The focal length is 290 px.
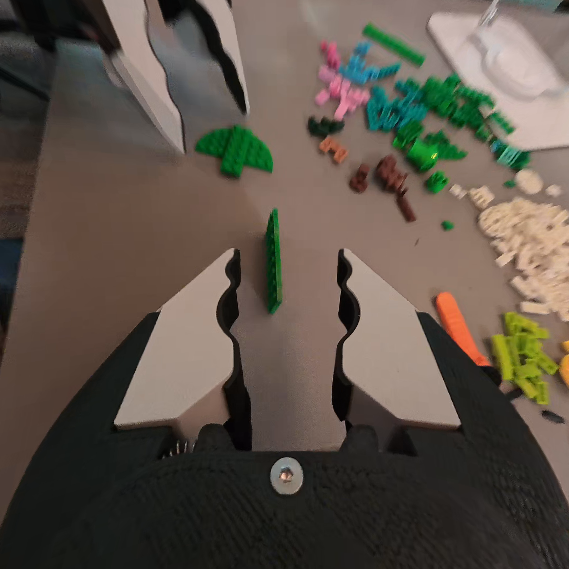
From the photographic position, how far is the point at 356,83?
300 millimetres

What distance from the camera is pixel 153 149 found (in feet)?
0.740

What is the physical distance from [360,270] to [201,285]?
0.062m

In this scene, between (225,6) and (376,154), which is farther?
(376,154)

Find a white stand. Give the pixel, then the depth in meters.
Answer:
[510, 82], 0.339 meters

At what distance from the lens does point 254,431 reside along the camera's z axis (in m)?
0.176

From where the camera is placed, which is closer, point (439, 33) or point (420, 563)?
point (420, 563)

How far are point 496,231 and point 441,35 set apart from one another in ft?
0.931

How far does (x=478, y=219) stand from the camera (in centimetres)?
26.6

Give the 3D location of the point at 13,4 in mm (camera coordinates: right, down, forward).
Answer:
(-175, -181, 184)

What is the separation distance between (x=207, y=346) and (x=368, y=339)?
0.046m

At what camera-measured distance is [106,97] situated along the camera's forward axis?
0.233 m

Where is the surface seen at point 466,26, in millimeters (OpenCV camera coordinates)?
(245, -348, 373)

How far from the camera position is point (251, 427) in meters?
0.176

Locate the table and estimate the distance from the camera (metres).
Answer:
(132, 230), 0.201 metres

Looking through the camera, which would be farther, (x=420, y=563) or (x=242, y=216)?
(x=242, y=216)

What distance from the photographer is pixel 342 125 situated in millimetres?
263

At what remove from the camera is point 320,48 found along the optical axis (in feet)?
1.004

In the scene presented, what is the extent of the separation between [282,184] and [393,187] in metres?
0.099
